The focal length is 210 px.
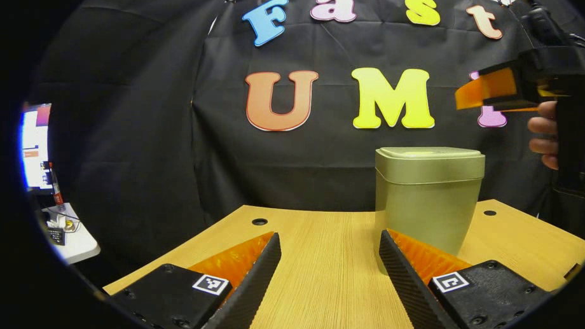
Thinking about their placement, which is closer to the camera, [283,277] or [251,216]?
[283,277]

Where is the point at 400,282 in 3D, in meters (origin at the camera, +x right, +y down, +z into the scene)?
(0.058, 0.082, 0.089)

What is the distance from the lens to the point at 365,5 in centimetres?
65.1

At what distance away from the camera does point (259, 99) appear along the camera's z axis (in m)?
0.771

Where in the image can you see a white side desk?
(70, 238)

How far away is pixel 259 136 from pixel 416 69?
70.6 cm

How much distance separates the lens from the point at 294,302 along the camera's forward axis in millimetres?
273

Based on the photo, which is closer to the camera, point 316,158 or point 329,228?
point 329,228

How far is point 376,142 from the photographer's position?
0.704 m

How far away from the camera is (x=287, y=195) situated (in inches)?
30.72

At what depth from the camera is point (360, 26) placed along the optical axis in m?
0.680

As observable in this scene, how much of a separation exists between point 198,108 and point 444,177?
90.7cm

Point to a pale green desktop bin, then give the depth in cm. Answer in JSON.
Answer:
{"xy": [426, 203], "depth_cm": 25.1}

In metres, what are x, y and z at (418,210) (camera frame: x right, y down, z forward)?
(0.185, 0.083, 0.257)

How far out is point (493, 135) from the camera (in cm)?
52.7

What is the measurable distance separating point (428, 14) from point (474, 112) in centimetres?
60.1

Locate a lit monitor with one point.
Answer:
[35, 146]

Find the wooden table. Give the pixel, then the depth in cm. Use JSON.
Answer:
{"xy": [315, 286], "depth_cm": 31.5}

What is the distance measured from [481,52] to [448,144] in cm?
58.3

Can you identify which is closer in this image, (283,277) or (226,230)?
(283,277)

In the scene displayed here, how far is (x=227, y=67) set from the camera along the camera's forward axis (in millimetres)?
783
